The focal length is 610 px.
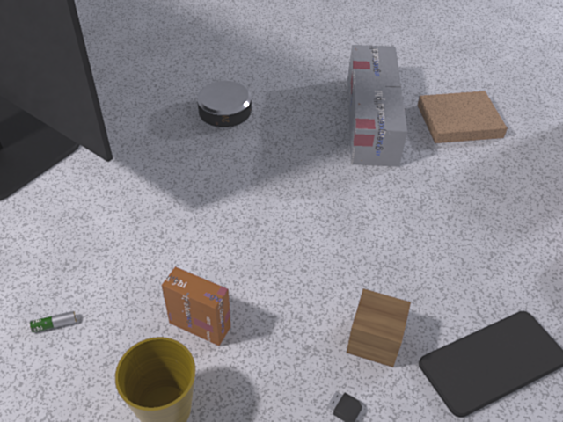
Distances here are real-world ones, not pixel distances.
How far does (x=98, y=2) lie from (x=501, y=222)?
2.866 ft

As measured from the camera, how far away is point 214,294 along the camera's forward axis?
2.112 ft

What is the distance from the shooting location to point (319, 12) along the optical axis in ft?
3.894

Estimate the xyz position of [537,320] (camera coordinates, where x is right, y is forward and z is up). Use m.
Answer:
(0.303, 0.728, -0.130)

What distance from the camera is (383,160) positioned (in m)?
0.890

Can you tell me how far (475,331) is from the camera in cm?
70.7

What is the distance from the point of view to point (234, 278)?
0.756 m

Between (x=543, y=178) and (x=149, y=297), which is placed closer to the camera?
(x=149, y=297)

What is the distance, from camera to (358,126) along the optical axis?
85.3 centimetres

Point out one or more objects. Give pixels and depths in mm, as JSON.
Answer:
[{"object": "monitor", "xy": [18, 69], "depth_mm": 700}, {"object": "cube", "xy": [378, 327], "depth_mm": 652}, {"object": "box", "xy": [461, 117], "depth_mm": 947}, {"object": "battery", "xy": [53, 321], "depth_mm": 692}]

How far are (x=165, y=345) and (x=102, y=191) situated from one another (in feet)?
1.061

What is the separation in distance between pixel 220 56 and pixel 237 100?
17.9cm

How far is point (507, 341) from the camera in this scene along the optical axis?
698mm

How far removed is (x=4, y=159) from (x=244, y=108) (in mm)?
363

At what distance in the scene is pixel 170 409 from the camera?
0.562 meters

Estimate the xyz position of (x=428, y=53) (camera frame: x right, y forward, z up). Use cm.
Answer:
(26.5, 110.1, 28.4)
